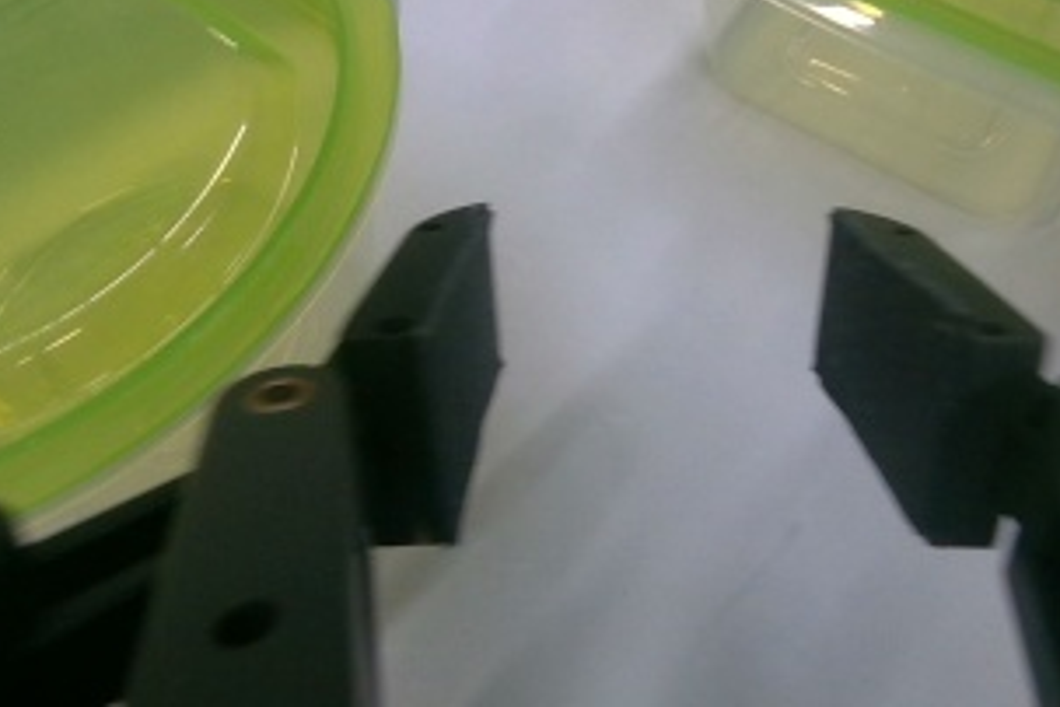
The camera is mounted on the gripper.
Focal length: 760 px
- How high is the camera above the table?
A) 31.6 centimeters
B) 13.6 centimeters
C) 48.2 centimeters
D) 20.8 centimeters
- B
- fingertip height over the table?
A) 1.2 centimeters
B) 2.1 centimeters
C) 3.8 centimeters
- C
